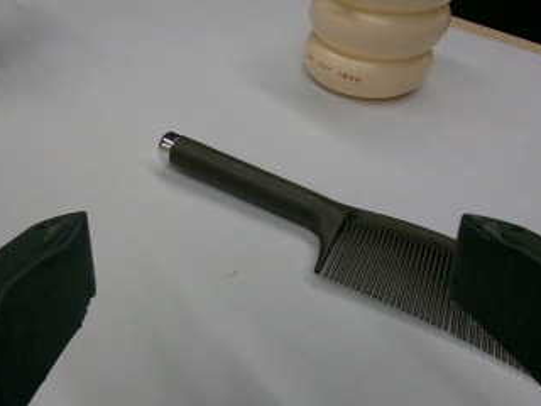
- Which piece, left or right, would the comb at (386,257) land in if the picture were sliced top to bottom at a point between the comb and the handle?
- Right
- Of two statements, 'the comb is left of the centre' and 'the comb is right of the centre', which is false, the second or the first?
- The first
